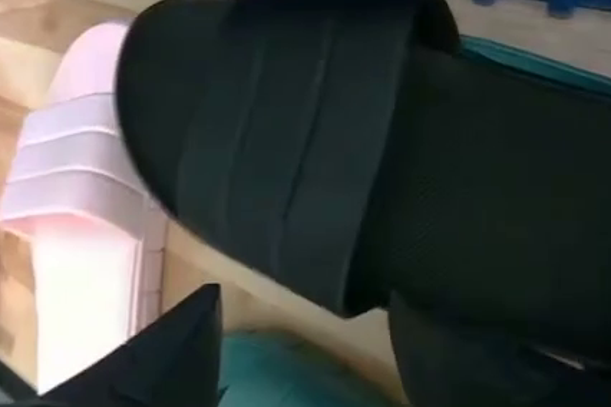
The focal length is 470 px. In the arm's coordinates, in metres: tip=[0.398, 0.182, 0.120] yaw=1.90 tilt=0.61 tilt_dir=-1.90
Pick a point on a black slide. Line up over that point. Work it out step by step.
Black slide: at (593, 174)
Where the gripper would land: (387, 277)
Offset right in the picture ≈ 0.060 m
Offset up in the picture ≈ 0.034 m
Picture right, in the arm's axes = (cos(yaw), sin(yaw)) = (cos(1.90), sin(1.90)) = (-0.323, 0.946)
Picture up, in the arm's axes = (-sin(yaw), cos(yaw)) = (-0.946, -0.323)
Move = offset right * picture right + offset up * picture up = 0.060 * (-0.323, 0.946) + 0.034 * (-0.946, -0.323) = (-0.052, 0.046) m
Goal = tip + move = (0.398, 0.182) + (-0.052, 0.046) = (0.346, 0.228) m
Distance to move = sqrt((-0.052)^2 + 0.046^2) = 0.069 m
Already lined up (within 0.02 m)? 0.069 >= 0.02, so no
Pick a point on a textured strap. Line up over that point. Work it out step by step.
Textured strap: at (280, 162)
Where the gripper would land: (387, 277)
Offset right in the picture ≈ -0.028 m
Offset up in the picture ≈ 0.038 m
Picture right, in the arm's axes = (cos(yaw), sin(yaw)) = (cos(1.90), sin(1.90)) = (-0.323, 0.946)
Picture up, in the arm's axes = (-sin(yaw), cos(yaw)) = (-0.946, -0.323)
Move = offset right * picture right + offset up * picture up = -0.028 * (-0.323, 0.946) + 0.038 * (-0.946, -0.323) = (-0.027, -0.039) m
Goal = tip + move = (0.398, 0.182) + (-0.027, -0.039) = (0.371, 0.143) m
Distance to move = sqrt((-0.027)^2 + (-0.039)^2) = 0.047 m
Already lined up (within 0.02 m)? 0.047 >= 0.02, so no
